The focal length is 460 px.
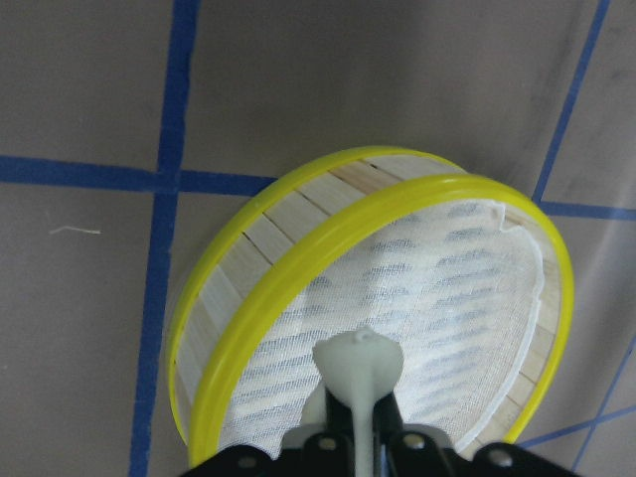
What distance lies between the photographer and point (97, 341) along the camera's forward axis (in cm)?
20.8

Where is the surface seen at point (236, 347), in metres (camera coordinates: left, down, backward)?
(0.032, 0.041, -0.171)

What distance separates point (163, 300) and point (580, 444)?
51.6cm

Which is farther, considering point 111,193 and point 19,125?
point 111,193

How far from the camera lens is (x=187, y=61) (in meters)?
0.18

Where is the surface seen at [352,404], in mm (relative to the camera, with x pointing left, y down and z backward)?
(-9, 49, -133)

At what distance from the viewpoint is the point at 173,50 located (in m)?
0.18

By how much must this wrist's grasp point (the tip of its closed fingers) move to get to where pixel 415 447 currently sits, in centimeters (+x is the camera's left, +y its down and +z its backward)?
(-1.1, -0.8, 5.0)

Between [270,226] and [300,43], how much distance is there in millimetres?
81

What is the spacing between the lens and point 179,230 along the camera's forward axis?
206mm

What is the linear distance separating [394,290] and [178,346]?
0.369 ft

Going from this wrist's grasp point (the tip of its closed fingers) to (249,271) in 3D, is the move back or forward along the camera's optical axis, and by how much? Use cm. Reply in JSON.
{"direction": "forward", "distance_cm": 2.5}

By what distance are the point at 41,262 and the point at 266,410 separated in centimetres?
12.5

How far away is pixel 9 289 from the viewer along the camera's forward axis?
0.18 metres

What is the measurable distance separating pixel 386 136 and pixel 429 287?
88mm

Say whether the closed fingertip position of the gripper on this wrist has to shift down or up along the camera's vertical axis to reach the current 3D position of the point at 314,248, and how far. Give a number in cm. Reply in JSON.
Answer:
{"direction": "up", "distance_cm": 5.4}

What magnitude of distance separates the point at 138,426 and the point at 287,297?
12.8 centimetres

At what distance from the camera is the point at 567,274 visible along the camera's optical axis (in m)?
0.26

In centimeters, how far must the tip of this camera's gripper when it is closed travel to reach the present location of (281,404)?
8.8

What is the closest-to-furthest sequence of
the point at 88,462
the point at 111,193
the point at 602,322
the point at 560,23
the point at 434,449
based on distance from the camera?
the point at 434,449
the point at 111,193
the point at 88,462
the point at 560,23
the point at 602,322

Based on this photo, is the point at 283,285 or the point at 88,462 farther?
the point at 88,462

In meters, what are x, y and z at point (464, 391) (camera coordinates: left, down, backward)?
(-0.095, 0.103, -0.308)

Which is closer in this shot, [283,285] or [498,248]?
[283,285]

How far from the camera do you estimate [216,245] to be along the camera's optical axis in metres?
0.21

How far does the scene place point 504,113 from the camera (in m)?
0.27

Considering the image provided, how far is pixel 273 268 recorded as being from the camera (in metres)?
0.17

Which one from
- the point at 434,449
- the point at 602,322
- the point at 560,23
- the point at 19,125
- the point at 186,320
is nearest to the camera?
the point at 434,449
